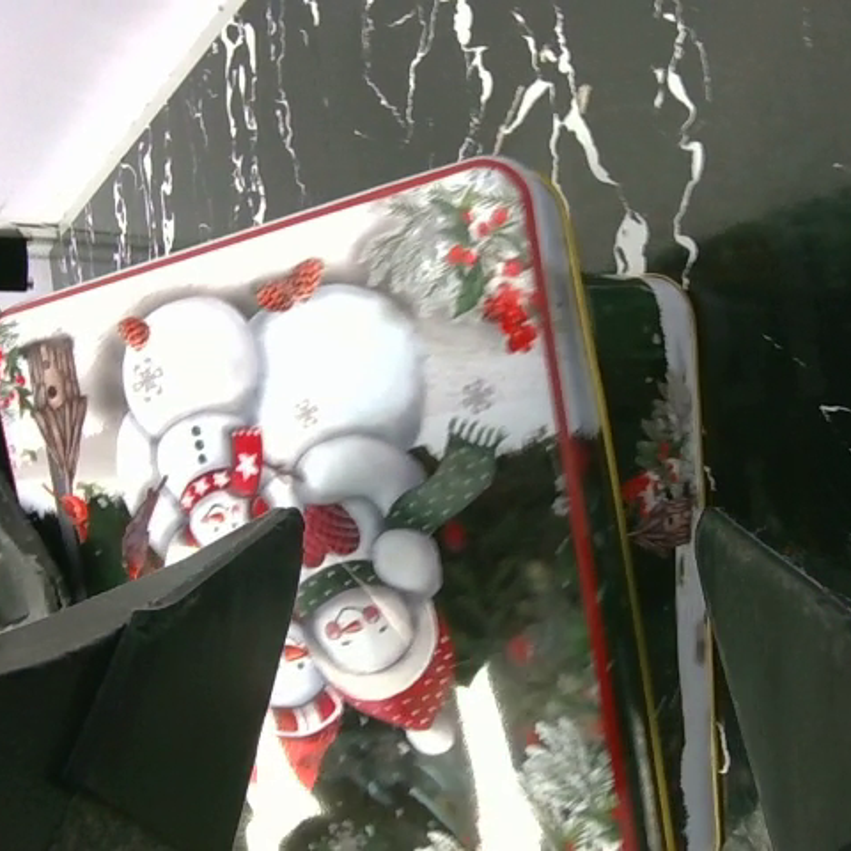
What is the distance between the camera and the snowman tin at (369, 362)?
A) 22.0 cm
B) 9.0 cm
C) 14.1 cm
D) 34.3 cm
C)
What's the lateral misalignment of the snowman tin at (369, 362) relative to the jaws?
A) right 2.6 cm
B) left 2.6 cm
B)
